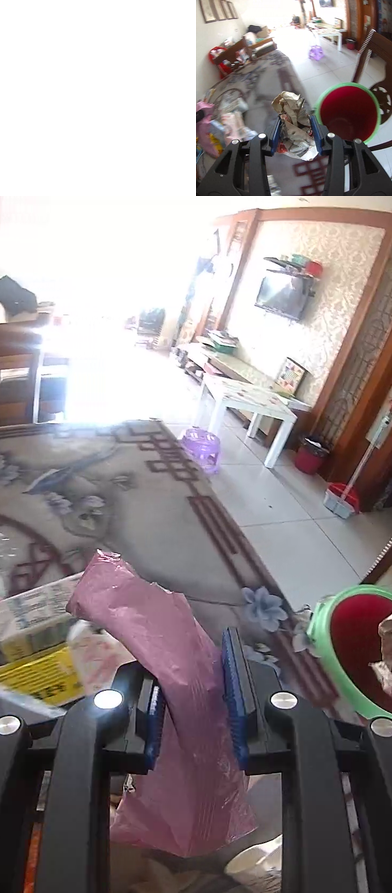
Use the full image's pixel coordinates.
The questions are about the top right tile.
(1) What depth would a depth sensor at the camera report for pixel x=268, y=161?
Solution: That's 0.216m.
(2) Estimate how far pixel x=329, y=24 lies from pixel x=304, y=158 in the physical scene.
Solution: Straight line: 3.396m.
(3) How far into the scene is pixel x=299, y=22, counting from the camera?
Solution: It's about 3.518m away.
